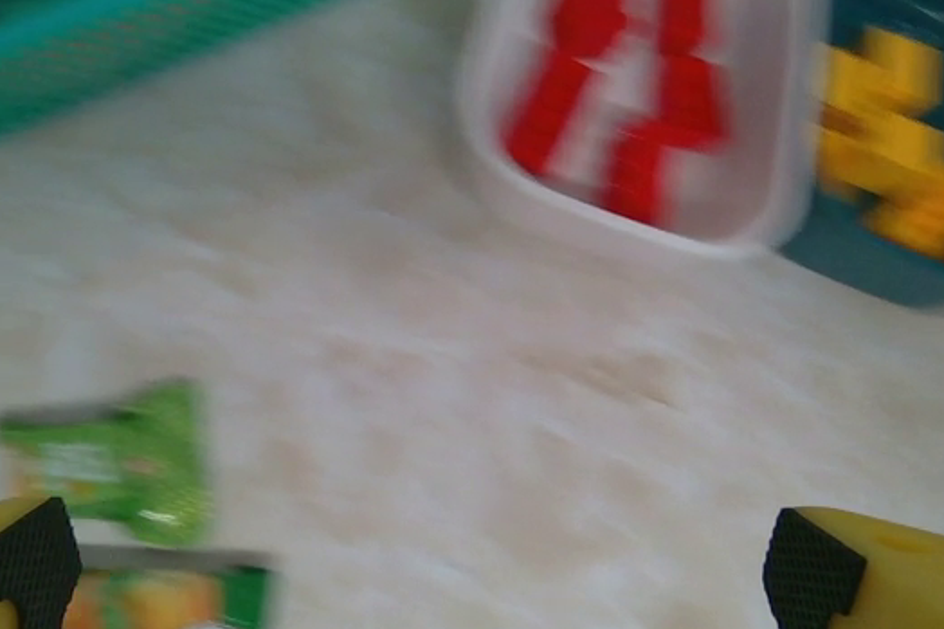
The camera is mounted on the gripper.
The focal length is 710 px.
the yellow brick at pixel (908, 83) horizontal offset from tool tip (centimetres; use signs: + is right) = 28.2
lateral correction for the fruit basket at pixel (53, 47) (centimetres; positive means right) = -13.9
up-down alignment to the fruit basket at pixel (53, 47), tool frame (centimetres; positive means up) = 3.4
